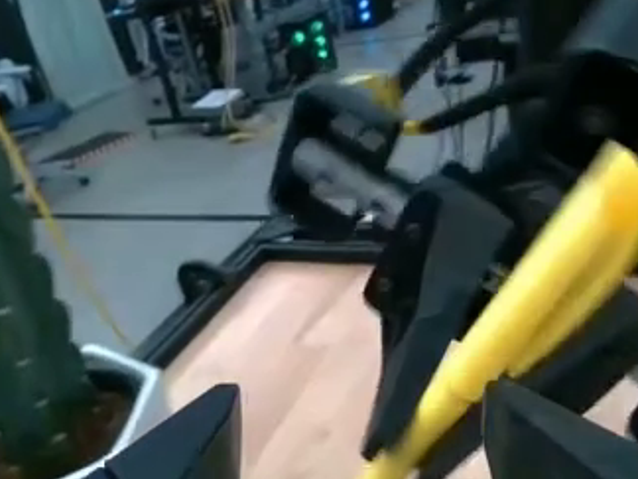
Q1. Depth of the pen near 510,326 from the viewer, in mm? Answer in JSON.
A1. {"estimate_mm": 143}

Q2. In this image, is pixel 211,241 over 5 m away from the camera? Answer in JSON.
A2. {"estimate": false}

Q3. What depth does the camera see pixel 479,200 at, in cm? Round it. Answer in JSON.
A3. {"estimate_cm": 19}

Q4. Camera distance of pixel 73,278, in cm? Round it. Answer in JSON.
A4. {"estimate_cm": 292}

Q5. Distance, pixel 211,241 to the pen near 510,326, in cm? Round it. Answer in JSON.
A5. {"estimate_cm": 295}

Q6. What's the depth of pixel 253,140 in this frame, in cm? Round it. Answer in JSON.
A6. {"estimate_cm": 442}

